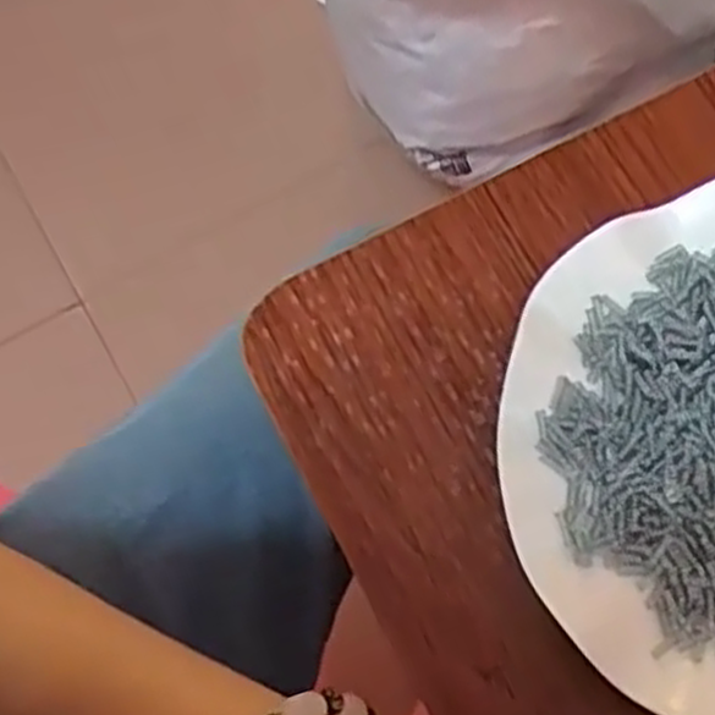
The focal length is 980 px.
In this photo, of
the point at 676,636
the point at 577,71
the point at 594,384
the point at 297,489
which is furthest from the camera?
the point at 577,71

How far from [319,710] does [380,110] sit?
625 mm

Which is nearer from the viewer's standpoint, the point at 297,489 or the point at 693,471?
the point at 693,471

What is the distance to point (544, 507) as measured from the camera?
0.300m

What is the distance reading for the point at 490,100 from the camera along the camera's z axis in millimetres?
719

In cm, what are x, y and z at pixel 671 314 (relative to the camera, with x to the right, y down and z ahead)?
(10.5, -1.4, 31.9)

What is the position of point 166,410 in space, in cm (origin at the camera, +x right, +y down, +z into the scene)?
(-9.0, 2.6, 48.0)

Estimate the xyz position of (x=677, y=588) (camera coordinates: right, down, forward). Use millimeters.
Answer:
(99, 71, 288)

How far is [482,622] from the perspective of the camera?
1.017 ft

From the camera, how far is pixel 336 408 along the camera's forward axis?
34.3 cm

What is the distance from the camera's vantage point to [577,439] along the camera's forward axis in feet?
1.008

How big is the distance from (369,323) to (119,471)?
0.577ft

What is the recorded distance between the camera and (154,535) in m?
0.459

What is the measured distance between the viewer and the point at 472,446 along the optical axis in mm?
335

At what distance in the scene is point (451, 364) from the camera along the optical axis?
0.348 m

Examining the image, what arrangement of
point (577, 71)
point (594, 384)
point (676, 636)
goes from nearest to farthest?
point (676, 636)
point (594, 384)
point (577, 71)

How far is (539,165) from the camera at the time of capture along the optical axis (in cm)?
36.9

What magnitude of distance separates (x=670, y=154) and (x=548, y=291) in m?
0.098

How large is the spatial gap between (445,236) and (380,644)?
0.215 metres

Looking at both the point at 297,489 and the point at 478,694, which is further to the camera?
the point at 297,489

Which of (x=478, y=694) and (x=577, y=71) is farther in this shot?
(x=577, y=71)

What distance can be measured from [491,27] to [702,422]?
43.0 centimetres

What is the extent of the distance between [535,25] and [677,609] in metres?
0.477
